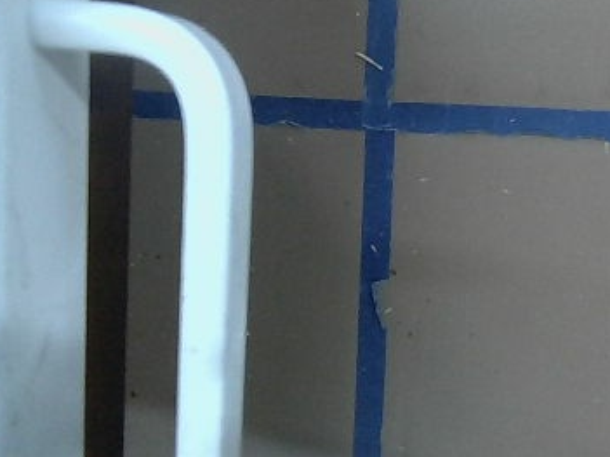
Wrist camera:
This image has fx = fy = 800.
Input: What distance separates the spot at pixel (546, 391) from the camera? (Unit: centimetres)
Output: roughly 25.9 cm
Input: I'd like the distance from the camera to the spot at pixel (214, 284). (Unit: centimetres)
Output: roughly 13.0 cm
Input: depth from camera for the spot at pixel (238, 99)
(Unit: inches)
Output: roughly 5.1 in
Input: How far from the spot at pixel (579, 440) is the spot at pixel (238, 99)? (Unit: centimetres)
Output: roughly 18.5 cm
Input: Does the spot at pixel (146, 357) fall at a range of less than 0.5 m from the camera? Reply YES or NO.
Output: YES
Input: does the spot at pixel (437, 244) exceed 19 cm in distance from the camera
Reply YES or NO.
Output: YES
